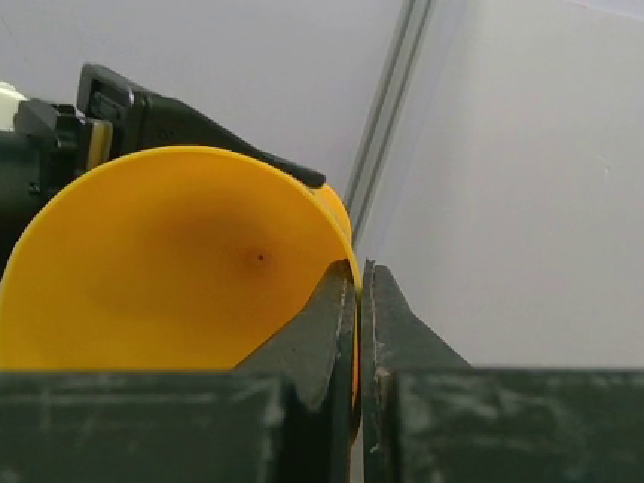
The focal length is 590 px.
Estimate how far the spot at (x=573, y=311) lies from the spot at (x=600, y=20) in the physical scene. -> I'd say 0.303 m.
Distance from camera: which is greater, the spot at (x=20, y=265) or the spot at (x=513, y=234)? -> The spot at (x=513, y=234) is further away.
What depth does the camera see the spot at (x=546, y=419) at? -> I'd estimate 0.032 m.
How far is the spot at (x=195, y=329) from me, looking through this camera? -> Its depth is about 0.166 m.
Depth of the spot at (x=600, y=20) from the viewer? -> Estimated at 0.563 m.
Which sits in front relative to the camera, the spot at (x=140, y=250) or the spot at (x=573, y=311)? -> The spot at (x=140, y=250).
